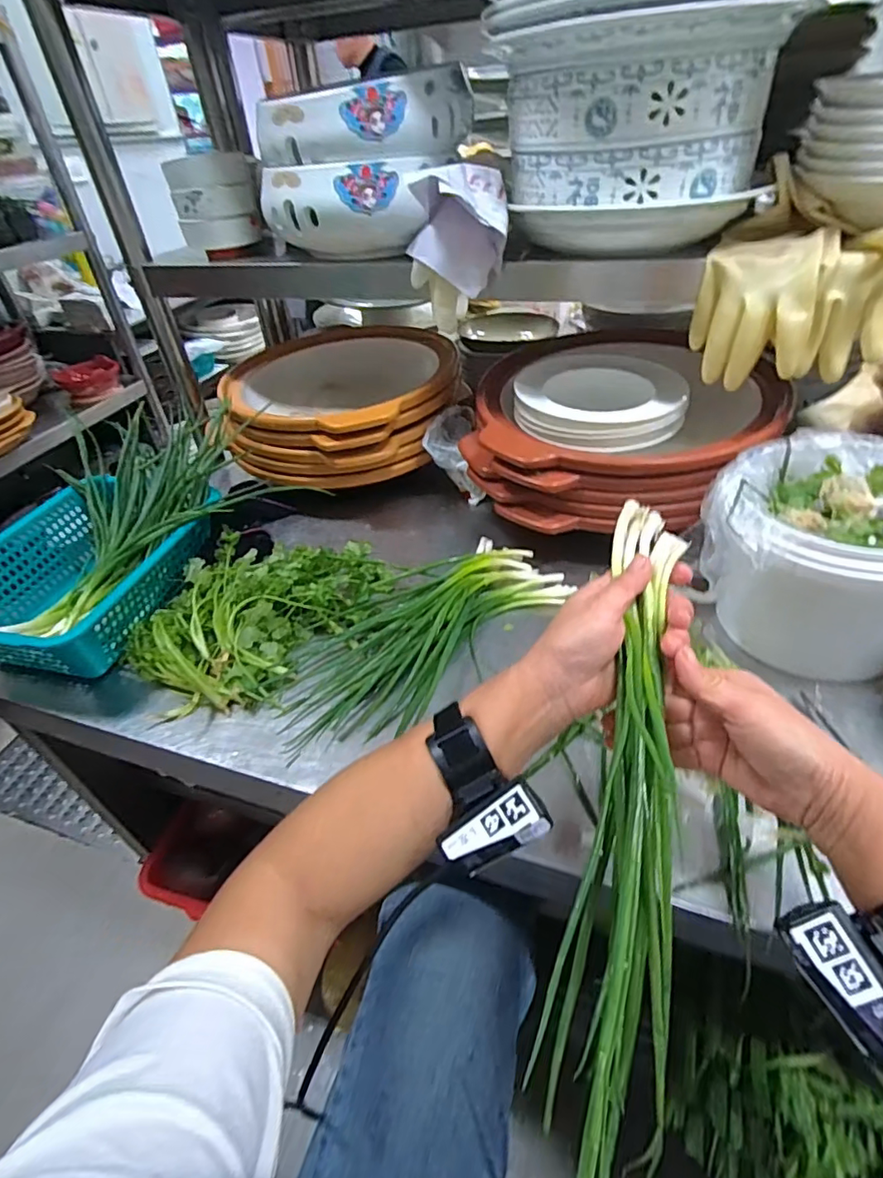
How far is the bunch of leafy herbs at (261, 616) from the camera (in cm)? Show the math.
Edge pixels: (169, 720), (354, 542)
Real span ~ 29.1 cm
Span in pixels = sqrt((354 - 169)**2 + (720 - 542)**2) = 257 px
Focal length ~ 540 px
Distance from the camera = focal length * real span / span in pixels = 540 * 29.1 / 257 = 61.1 cm
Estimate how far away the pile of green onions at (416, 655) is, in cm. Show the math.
Edge pixels: (288, 750), (536, 567)
Real span ~ 33.8 cm
Span in pixels = sqrt((536 - 288)**2 + (750 - 567)**2) = 308 px
Distance from the camera = focal length * real span / span in pixels = 540 * 33.8 / 308 = 59.3 cm
